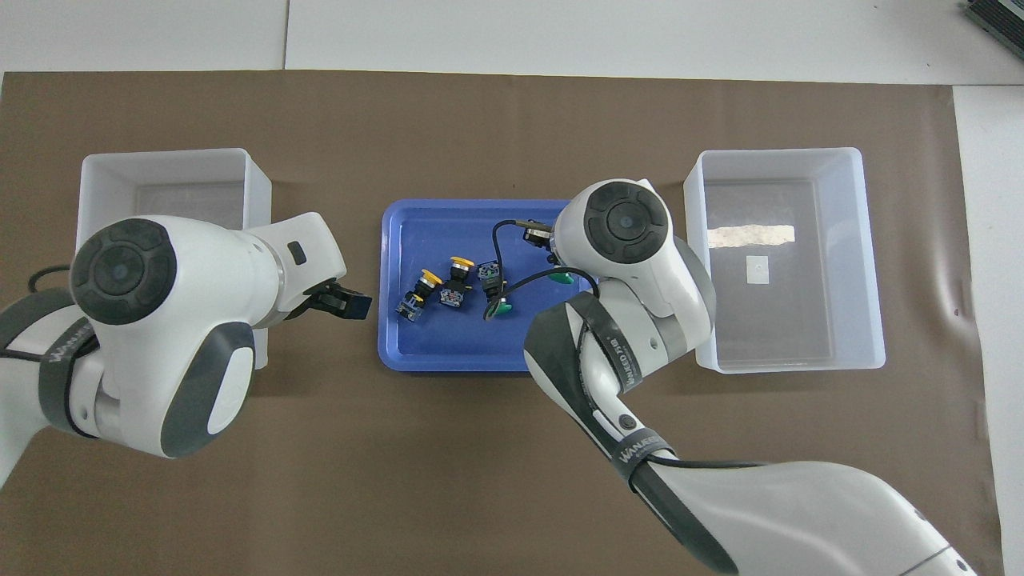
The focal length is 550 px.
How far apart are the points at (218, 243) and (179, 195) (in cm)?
60.9
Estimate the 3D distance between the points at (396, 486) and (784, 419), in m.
0.608
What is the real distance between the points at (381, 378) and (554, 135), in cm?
48.9
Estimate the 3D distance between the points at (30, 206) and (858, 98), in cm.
138.8
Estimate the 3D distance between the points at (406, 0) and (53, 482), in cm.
94.7
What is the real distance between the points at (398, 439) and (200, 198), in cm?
50.8
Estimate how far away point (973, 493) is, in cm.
84.9
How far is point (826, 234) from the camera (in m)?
0.890
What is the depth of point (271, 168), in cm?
89.6
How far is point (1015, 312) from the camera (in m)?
0.884
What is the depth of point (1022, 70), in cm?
93.6
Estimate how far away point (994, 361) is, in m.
0.869
